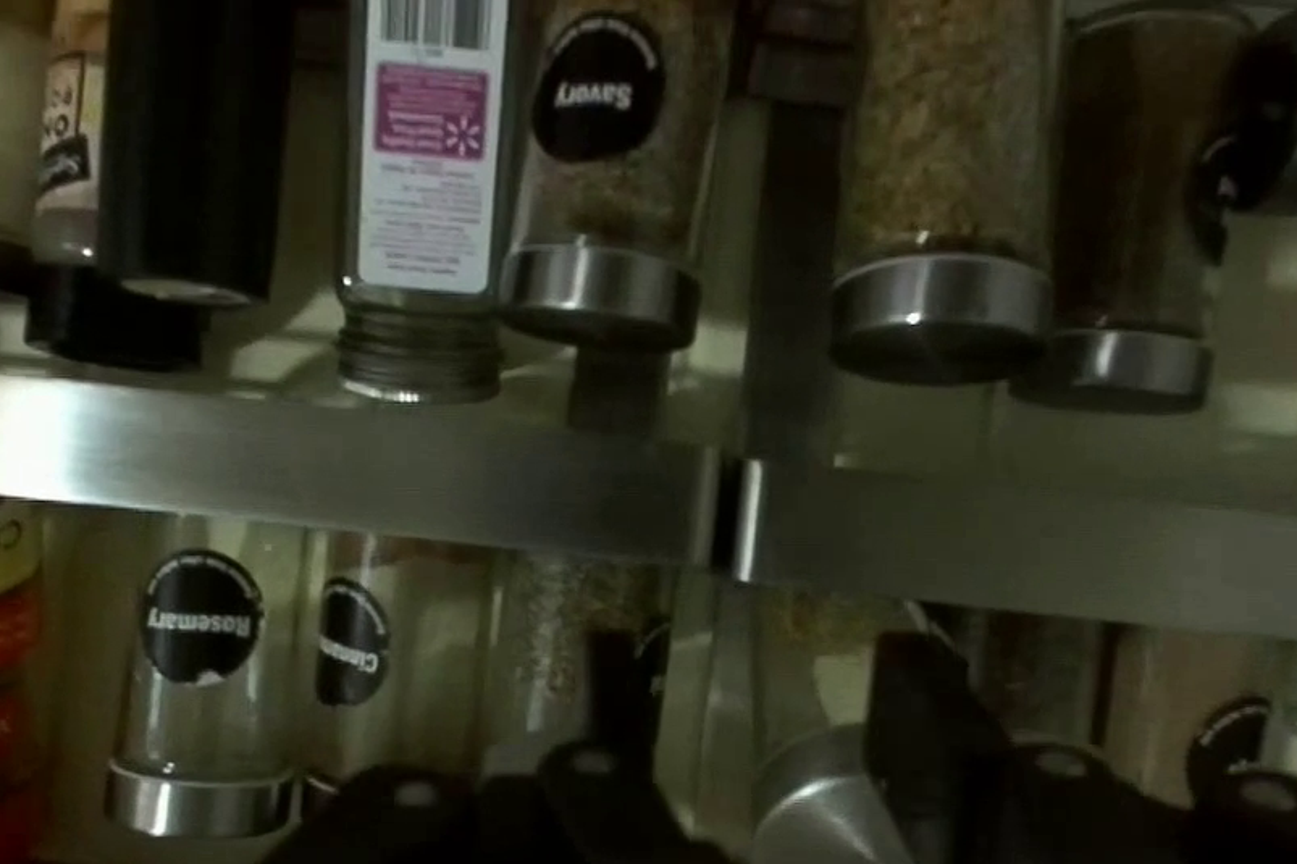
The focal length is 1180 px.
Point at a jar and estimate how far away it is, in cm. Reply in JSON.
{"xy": [944, 288], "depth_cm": 22.8}
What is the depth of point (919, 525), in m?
0.234
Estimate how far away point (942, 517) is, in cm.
23.4
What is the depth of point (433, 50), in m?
0.256
